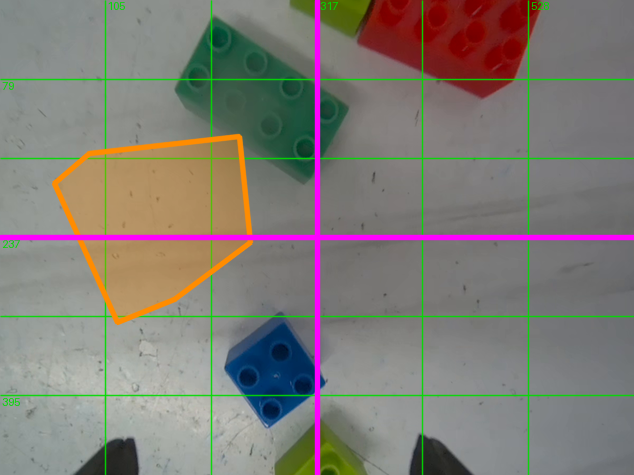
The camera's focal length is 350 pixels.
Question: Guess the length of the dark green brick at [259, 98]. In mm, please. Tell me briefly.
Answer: Probably 64mm.

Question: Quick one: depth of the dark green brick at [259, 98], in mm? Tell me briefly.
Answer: About 141mm.

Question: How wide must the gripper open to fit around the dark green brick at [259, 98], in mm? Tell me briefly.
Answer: Looks like 33mm.

